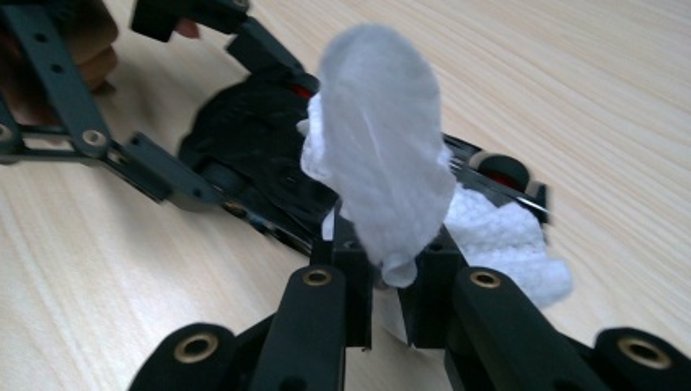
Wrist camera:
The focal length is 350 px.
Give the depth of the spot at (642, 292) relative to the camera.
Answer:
around 14.5 cm
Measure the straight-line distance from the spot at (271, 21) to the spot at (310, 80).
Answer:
around 11.8 cm
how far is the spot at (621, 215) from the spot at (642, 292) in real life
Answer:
around 3.8 cm
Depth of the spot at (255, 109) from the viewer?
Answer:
around 14.6 cm
